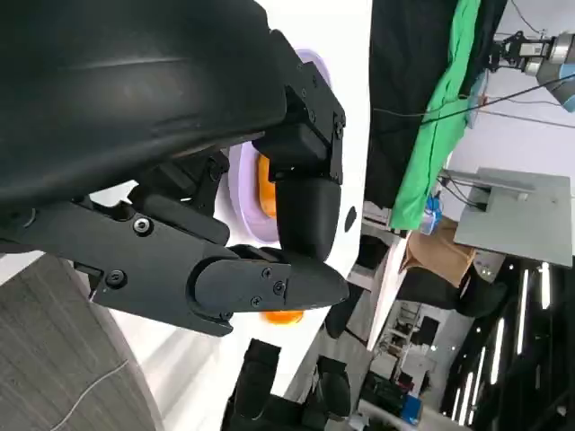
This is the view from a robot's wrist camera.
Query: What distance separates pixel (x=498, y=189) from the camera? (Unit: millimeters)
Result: about 1413mm
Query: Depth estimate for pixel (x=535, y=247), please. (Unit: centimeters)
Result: about 116.1cm
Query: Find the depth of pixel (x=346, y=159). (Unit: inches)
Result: about 24.4in
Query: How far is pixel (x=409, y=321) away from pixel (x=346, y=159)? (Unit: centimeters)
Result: about 478.1cm
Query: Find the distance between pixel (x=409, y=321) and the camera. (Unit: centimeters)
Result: about 487.8cm
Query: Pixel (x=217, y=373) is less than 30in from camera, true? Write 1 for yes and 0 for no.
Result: 1
